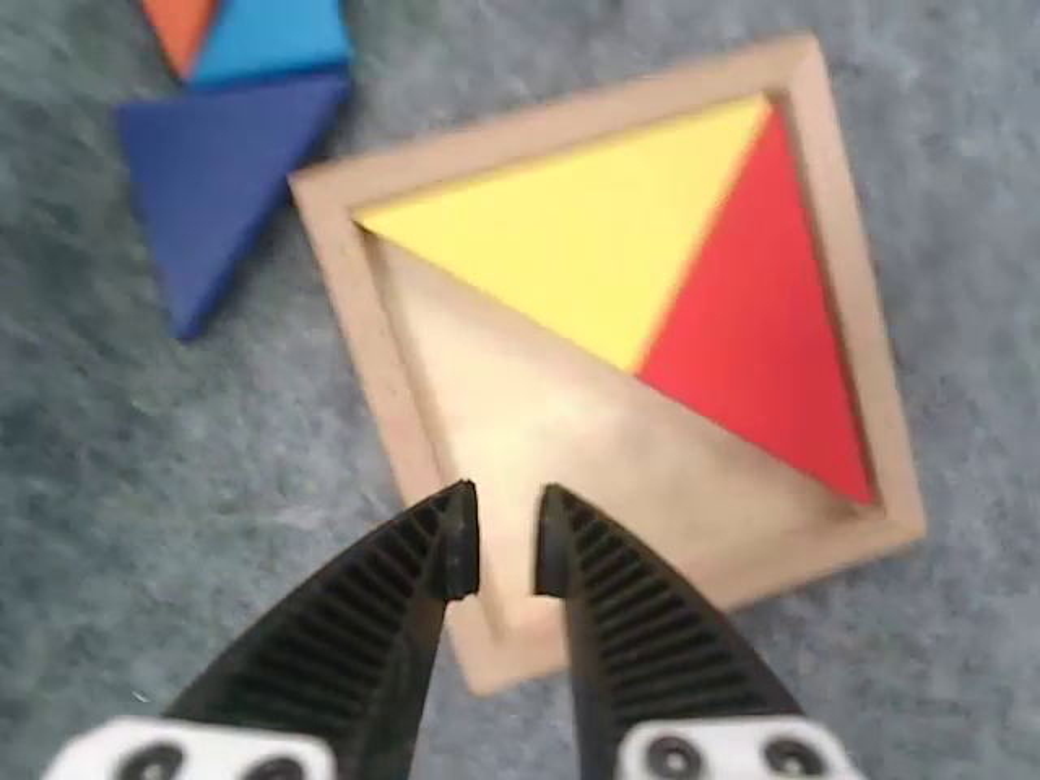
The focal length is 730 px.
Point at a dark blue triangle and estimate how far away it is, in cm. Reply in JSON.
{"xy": [220, 179], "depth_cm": 15.0}
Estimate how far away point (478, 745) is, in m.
0.18
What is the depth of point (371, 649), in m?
0.09
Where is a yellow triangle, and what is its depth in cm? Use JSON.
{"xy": [602, 228], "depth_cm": 16.2}
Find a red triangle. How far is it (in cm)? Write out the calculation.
Position in the image: (756, 325)
Edge pixels: (652, 346), (824, 306)
Size in the image = √((824 - 652)² + (346 - 306)²) = 177 px
Real size ≈ 4.3 cm
Distance from the camera = focal length · real size / size in the image = 730 · 4.3 / 177 = 17.7 cm
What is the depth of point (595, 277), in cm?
16.3
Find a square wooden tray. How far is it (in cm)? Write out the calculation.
Position in the image: (553, 130)
Edge pixels: (551, 106), (723, 607)
Size in the image = √((723 - 551)² + (607 - 106)²) = 530 px
Real size ≈ 12.4 cm
Distance from the camera = focal length · real size / size in the image = 730 · 12.4 / 530 = 17.1 cm
